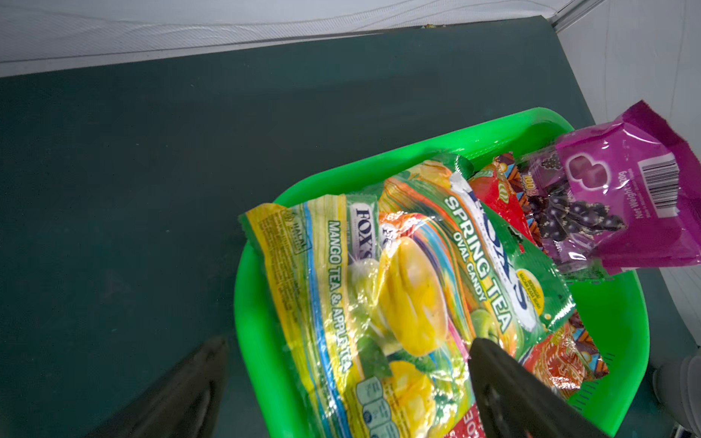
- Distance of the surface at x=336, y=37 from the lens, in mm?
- 274 mm.
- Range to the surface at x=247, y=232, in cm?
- 12.1 cm.
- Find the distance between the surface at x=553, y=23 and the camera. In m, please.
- 0.535 m.
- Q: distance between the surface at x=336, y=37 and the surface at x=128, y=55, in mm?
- 191 mm.
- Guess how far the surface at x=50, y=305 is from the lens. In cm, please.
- 16.1 cm.
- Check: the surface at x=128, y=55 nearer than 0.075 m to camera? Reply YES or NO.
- NO.
